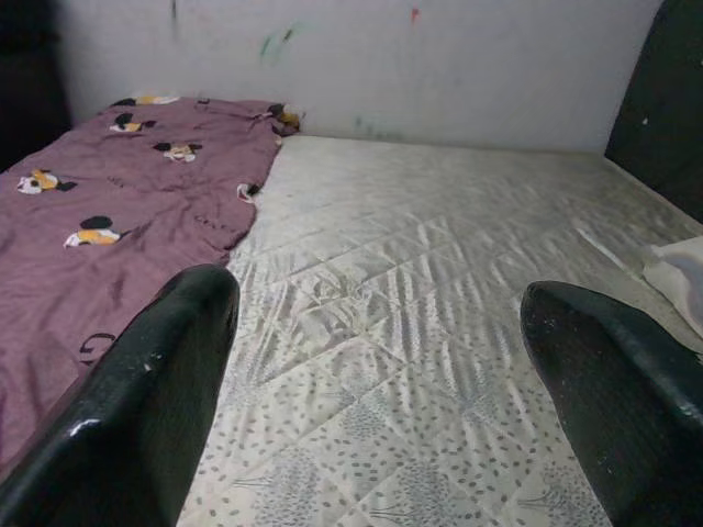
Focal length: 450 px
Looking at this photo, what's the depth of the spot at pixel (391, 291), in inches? About 31.4in.
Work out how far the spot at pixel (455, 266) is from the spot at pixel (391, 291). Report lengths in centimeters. About 16.2cm.
